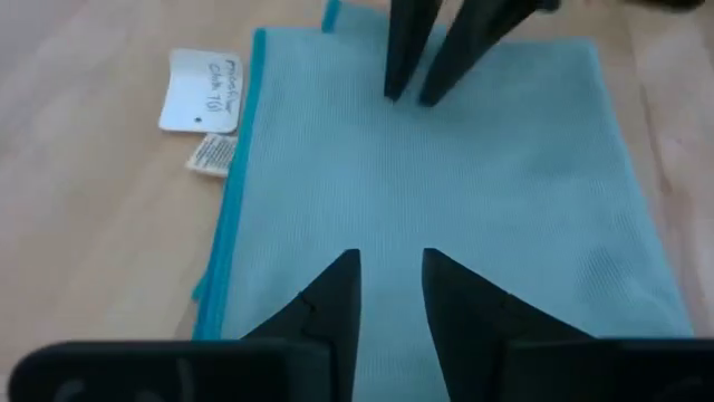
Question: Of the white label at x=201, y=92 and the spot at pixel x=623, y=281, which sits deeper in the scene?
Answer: The white label at x=201, y=92.

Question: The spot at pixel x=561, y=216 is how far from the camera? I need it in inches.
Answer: About 6.4 in.

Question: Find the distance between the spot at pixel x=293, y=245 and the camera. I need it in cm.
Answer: About 14.6 cm.

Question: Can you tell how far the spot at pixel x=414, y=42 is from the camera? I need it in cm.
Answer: About 16.6 cm.

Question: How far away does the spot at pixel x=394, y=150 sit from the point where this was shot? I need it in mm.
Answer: About 172 mm.

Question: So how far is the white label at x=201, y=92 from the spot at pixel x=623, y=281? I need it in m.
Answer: About 0.212 m.

